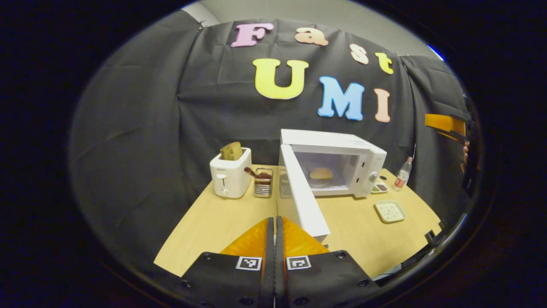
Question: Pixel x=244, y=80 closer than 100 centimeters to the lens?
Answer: yes

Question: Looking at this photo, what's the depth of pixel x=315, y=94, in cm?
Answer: It's about 76.2 centimeters away.

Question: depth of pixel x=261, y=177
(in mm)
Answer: Looks like 536 millimeters.

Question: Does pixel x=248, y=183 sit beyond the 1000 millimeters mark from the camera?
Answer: no

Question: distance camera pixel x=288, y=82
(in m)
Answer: Around 0.743 meters.

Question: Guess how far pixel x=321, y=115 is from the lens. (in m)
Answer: About 0.806 meters from the camera.

